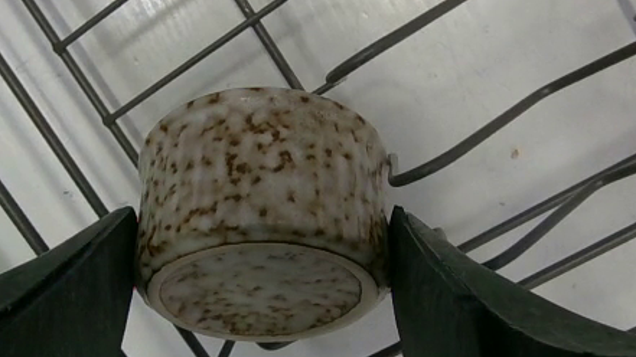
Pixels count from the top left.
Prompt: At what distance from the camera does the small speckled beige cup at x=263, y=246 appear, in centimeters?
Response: 12.0 cm

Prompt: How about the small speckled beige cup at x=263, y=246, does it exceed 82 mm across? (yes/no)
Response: no

